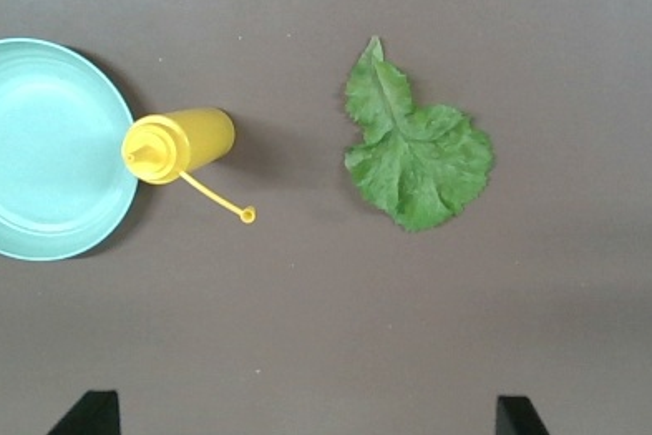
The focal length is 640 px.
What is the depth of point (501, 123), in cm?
56.4
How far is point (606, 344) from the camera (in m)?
0.592
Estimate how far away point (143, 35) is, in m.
0.566
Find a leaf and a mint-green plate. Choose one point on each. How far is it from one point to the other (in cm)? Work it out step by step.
Leaf: pixel (420, 165), depth ≈ 56.6 cm
Mint-green plate: pixel (25, 123), depth ≈ 57.9 cm
Difference across the image ≈ 35.8 cm
Depth difference = 57.9 − 56.6 = 1.3 cm
Total distance = √(difference across the image² + depth difference²) = √(35.8² + 1.3²) = 35.8 cm
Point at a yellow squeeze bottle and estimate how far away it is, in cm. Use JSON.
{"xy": [165, 146], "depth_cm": 42.8}
